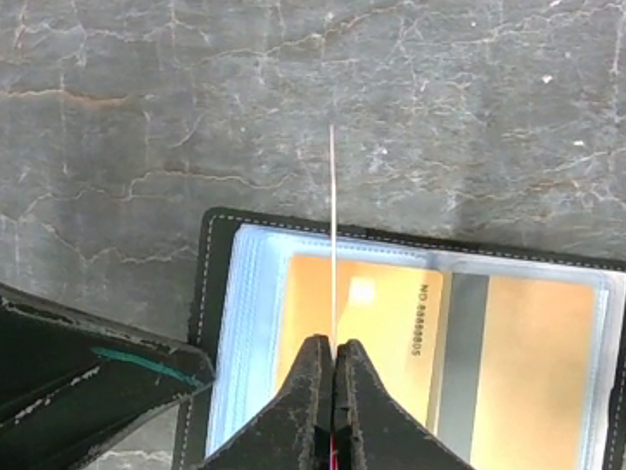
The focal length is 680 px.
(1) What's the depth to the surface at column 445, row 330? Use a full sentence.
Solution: The estimated depth of the surface at column 445, row 330 from the camera is 9.4 inches.
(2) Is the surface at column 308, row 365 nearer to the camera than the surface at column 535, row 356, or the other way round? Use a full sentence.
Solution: Measured from the camera, the closer of the surface at column 535, row 356 and the surface at column 308, row 365 is the surface at column 308, row 365.
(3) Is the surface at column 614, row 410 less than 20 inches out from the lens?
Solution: Yes.
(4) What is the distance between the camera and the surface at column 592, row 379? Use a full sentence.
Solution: Looking through the camera, the surface at column 592, row 379 is about 9.0 inches away.
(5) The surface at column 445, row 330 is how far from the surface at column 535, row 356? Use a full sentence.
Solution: The distance from the surface at column 535, row 356 to the surface at column 445, row 330 is 1.3 inches.
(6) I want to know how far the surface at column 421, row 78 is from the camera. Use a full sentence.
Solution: The camera depth at the surface at column 421, row 78 is 10.1 inches.
